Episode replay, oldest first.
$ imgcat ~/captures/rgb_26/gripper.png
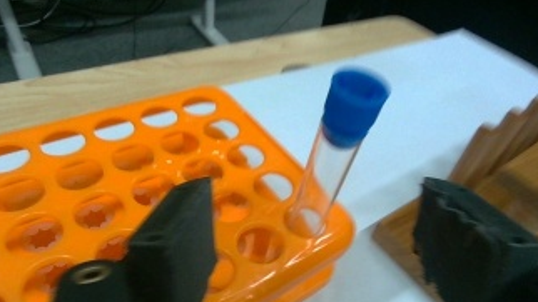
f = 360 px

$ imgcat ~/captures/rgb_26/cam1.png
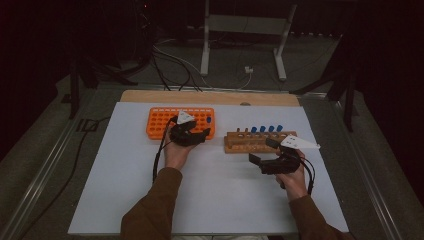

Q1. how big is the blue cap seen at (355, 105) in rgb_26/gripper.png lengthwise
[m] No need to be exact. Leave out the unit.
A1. 0.02

